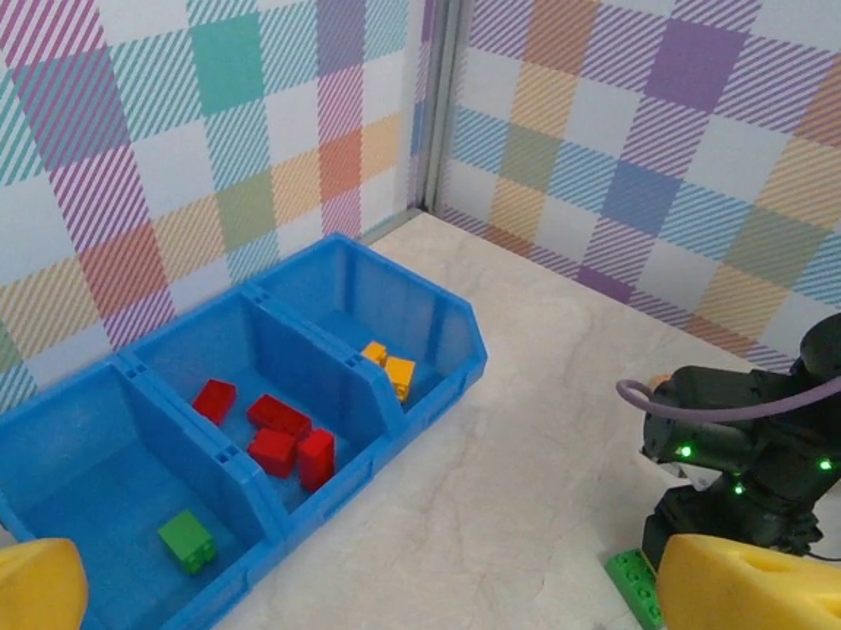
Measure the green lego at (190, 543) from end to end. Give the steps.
Actual size ≈ 4.9 cm
Edges: (173, 517), (204, 564)
Apparent size = √((204 − 173)² + (564 − 517)²) = 56 px
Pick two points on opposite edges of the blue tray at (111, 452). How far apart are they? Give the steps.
Actual size ≈ 24.7 cm
Edges: (168, 326), (317, 526)
Apparent size = √((317 − 168)² + (526 − 326)²) = 249 px
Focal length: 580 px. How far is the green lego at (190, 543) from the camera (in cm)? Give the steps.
Depth = focal length × actual size / apparent size = 580 × 4.9 / 56 = 50.8 cm
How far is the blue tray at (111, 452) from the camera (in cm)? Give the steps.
Depth = focal length × actual size / apparent size = 580 × 24.7 / 249 = 57.5 cm
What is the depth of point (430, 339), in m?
0.678
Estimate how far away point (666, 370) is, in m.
0.722
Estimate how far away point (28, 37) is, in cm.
45.4
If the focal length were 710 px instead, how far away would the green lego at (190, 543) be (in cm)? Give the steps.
Depth = focal length × actual size / apparent size = 710 × 4.9 / 56 = 62.1 cm
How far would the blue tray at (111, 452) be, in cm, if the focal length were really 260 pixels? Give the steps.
Depth = focal length × actual size / apparent size = 260 × 24.7 / 249 = 25.8 cm
